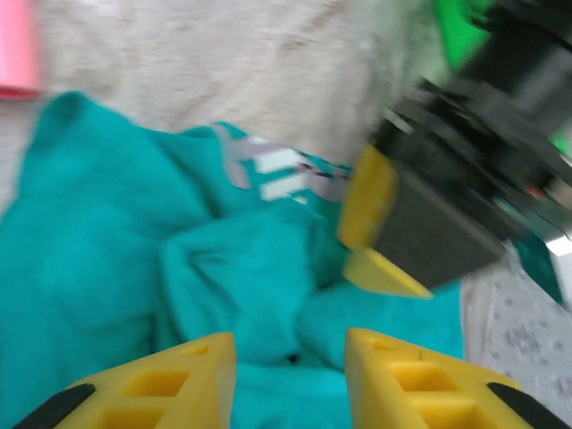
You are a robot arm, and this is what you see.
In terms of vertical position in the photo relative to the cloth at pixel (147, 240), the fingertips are further down.
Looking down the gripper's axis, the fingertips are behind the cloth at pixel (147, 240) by 2.2 in.
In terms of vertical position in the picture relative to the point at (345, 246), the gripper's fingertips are further down.
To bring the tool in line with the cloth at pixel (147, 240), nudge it left.
